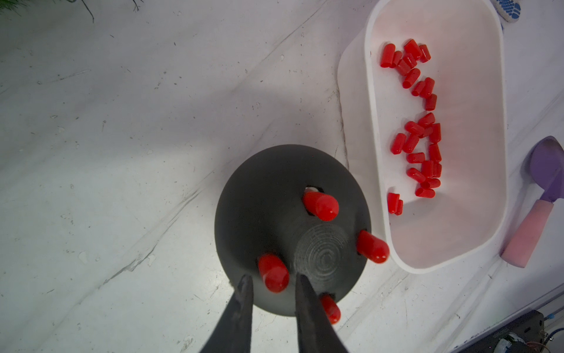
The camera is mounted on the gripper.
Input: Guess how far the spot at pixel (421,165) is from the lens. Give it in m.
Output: 0.262
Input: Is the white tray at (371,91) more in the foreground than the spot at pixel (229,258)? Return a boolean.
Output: False
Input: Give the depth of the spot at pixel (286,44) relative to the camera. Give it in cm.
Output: 21.1
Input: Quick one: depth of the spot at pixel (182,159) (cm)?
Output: 19.4
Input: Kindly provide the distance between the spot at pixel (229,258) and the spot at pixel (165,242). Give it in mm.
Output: 111
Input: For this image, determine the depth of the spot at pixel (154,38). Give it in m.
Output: 0.181
